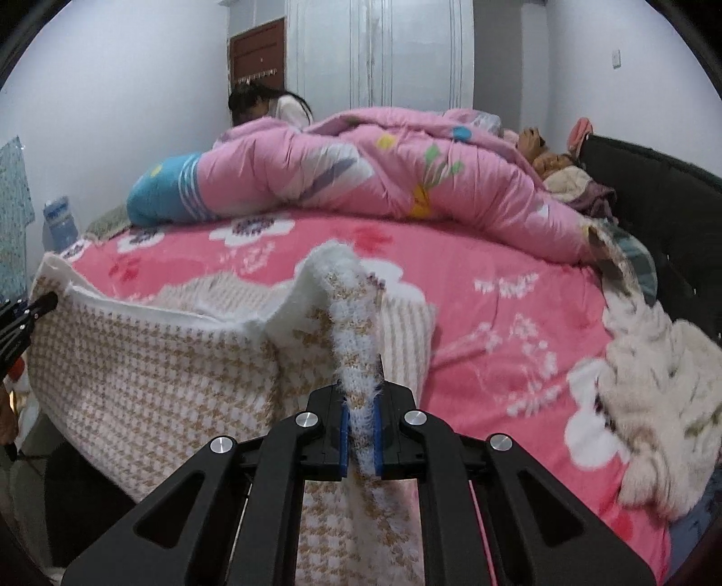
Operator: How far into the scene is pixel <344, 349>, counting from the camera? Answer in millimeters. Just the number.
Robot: 105
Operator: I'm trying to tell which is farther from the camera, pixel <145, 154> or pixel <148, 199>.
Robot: pixel <145, 154>
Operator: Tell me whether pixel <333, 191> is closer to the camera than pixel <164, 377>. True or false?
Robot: false
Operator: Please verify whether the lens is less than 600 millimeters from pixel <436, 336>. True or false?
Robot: true
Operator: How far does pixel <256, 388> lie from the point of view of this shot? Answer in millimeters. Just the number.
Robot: 144
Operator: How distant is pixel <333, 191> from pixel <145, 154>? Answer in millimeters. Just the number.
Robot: 2279
